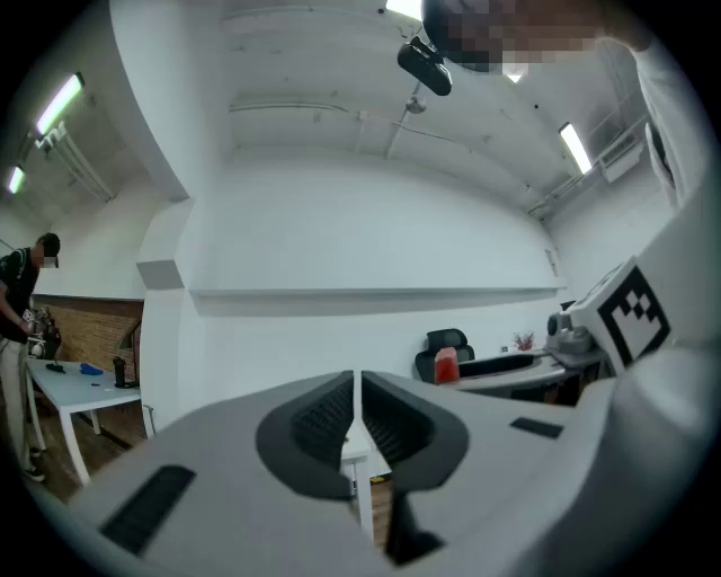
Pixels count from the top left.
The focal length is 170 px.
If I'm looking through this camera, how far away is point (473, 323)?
Relative to the camera, point (473, 323) sits at a depth of 140.5 cm.
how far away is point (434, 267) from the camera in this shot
The range from the camera to point (434, 267) is 128.8 cm.
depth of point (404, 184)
Looking through the camera, point (404, 184) is about 153.9 cm away.
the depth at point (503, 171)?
Along the camera's viewing axis, point (503, 171) is 170.1 cm out.
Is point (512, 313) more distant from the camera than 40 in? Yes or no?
yes
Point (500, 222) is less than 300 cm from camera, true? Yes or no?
yes
